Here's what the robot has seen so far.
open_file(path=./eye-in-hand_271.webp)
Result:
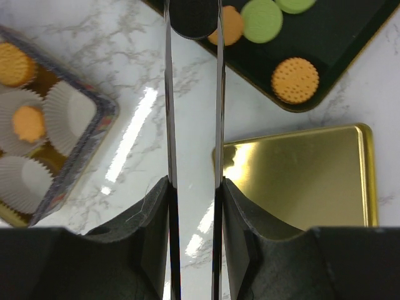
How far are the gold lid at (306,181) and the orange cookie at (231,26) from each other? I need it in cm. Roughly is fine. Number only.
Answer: 19
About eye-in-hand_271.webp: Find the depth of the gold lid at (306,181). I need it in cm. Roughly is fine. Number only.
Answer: 29
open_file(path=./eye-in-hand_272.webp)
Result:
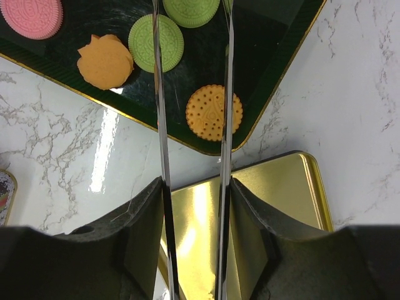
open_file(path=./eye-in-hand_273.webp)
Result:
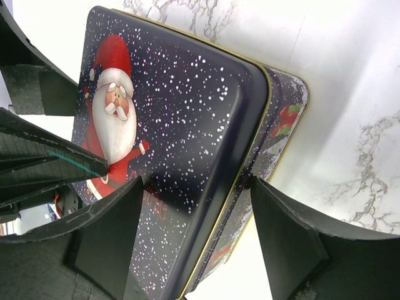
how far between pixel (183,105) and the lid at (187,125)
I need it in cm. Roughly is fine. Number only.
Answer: 1
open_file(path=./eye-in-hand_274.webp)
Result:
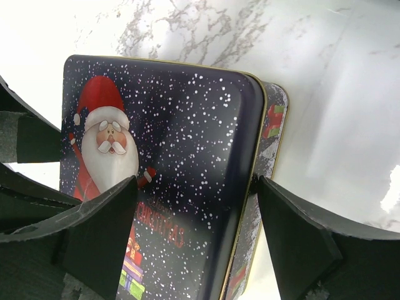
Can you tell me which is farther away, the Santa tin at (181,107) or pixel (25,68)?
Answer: pixel (25,68)
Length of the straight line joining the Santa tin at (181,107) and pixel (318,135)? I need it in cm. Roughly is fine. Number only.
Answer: 9
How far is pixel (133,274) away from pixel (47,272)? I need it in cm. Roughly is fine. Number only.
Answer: 12
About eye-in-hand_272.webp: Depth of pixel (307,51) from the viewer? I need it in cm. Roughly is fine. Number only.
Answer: 21
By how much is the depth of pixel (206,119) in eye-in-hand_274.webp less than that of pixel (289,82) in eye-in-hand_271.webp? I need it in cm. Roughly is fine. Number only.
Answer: 14
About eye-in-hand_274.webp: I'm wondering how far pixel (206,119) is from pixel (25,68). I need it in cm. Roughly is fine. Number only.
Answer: 38
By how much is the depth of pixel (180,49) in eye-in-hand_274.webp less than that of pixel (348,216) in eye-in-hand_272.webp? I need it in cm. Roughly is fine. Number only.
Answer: 5
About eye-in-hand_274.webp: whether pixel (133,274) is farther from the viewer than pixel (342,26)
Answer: Yes
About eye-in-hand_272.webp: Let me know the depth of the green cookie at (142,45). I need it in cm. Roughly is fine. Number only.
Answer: 19
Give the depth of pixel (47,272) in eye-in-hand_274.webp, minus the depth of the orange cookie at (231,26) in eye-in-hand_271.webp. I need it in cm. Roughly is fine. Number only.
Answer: -19
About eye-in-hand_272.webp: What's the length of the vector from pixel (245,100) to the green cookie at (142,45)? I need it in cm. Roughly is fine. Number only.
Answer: 10
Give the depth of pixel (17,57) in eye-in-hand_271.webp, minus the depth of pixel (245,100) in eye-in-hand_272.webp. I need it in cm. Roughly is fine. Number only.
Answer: 6
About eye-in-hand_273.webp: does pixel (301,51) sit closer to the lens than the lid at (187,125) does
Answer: No
